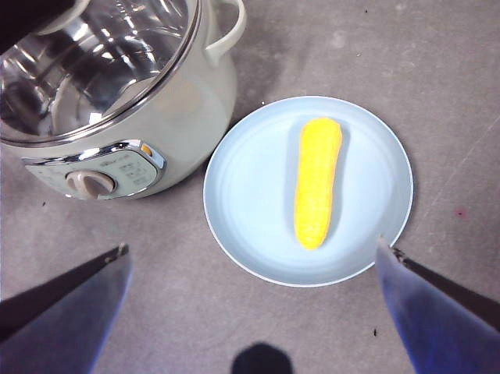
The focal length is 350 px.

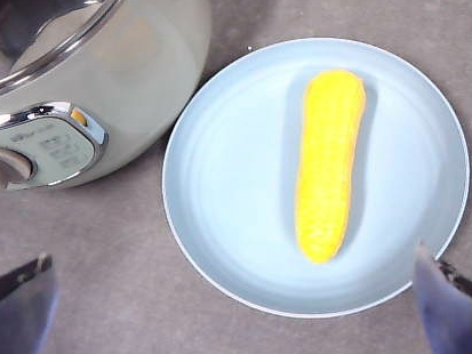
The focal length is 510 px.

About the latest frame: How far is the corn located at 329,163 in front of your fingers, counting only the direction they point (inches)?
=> The corn located at 329,163: 7.4 inches.
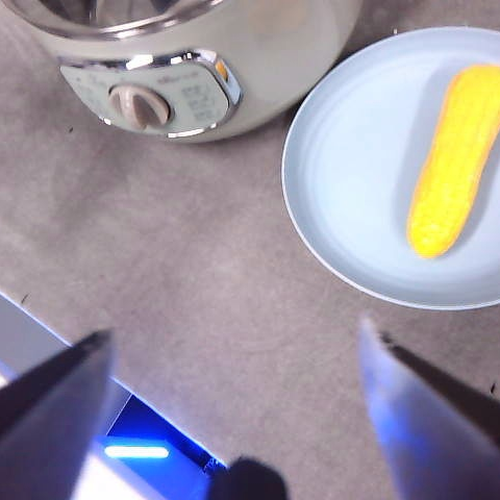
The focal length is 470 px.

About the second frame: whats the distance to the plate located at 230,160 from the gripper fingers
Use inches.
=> 9.7 inches.
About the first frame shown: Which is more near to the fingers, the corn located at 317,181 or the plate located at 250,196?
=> Nearer: the corn
